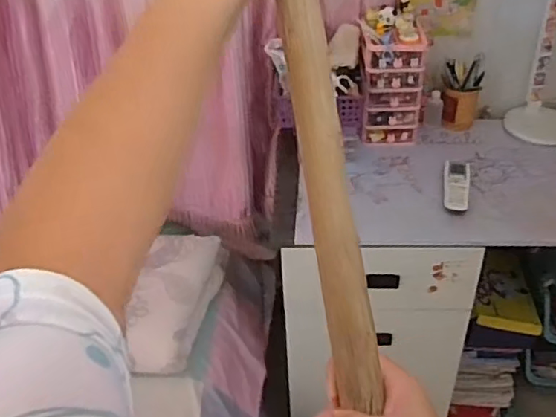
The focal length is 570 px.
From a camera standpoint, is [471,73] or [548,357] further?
[548,357]

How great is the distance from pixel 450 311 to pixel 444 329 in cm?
5.3

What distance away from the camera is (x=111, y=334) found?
0.306m

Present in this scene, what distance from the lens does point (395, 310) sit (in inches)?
48.28

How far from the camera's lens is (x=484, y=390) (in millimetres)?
1623

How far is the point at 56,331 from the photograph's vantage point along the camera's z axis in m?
0.283

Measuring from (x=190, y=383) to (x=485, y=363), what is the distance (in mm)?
851

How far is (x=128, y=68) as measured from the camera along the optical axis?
1.069ft

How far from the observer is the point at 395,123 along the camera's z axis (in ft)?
4.348

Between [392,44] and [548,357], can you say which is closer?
[392,44]

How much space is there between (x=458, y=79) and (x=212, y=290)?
2.631 ft

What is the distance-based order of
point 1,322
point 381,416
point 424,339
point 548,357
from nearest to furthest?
point 1,322 < point 381,416 < point 424,339 < point 548,357

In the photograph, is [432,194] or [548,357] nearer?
[432,194]

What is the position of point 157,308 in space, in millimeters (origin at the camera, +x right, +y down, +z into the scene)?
(-278, 233, 1372)

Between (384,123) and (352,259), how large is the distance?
3.291ft

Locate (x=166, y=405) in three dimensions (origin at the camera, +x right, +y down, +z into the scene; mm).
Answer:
(-234, 417, 1260)

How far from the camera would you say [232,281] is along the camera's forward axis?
159.5 centimetres

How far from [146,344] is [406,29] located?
918mm

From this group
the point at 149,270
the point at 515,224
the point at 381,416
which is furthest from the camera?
the point at 149,270

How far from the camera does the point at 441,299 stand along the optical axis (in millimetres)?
1188

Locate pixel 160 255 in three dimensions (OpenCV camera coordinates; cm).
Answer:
(-29.2, 11.6, 146.7)

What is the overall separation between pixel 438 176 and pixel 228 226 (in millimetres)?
591

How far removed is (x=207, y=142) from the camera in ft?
4.754
